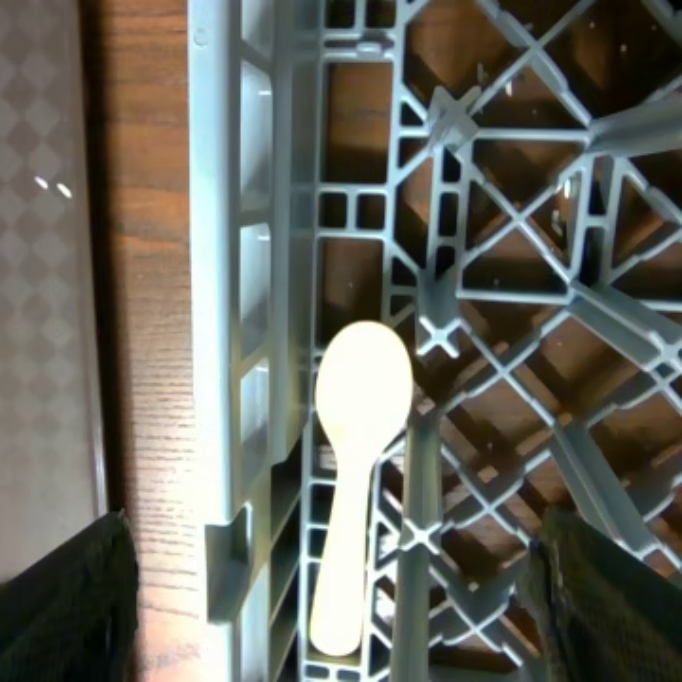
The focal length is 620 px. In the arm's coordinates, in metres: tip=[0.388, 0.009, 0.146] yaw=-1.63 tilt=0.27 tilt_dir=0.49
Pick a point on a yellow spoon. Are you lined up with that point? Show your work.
Yellow spoon: at (364, 379)
Spot straight below the gripper: (374, 375)
Error right in the image ~ -0.004 m
Error up in the image ~ -0.002 m
Image right, in the arm's axes = (cos(yaw), sin(yaw)) = (cos(-1.63), sin(-1.63)) = (-0.059, -0.998)
Image up, in the arm's axes = (-sin(yaw), cos(yaw)) = (0.998, -0.059)
Move = error right * image right + error up * image up = -0.004 * (-0.059, -0.998) + (-0.002) * (0.998, -0.059) = (-0.002, 0.004) m
New position = tip + move = (0.388, 0.009) + (-0.002, 0.004) = (0.386, 0.013) m
Distance to move = sqrt((-0.002)**2 + 0.004**2) = 0.004 m
Lined up (within 0.02 m)? 0.004 < 0.02, so yes
